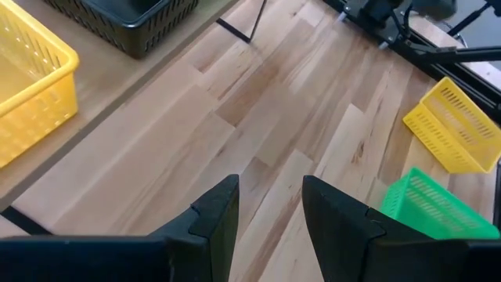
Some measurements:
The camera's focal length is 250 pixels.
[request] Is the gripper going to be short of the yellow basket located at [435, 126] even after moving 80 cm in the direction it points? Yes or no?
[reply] no
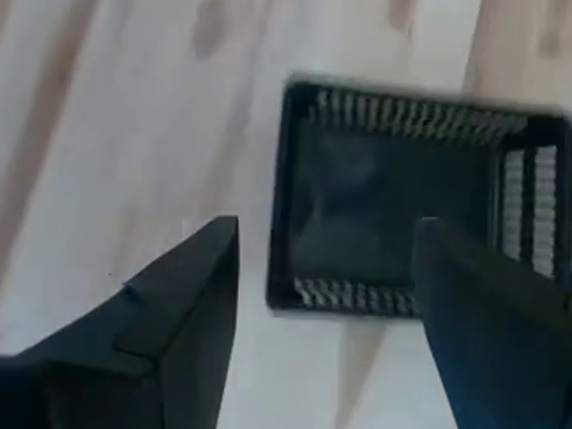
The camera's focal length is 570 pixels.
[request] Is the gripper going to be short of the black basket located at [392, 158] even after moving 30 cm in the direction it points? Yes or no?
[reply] no
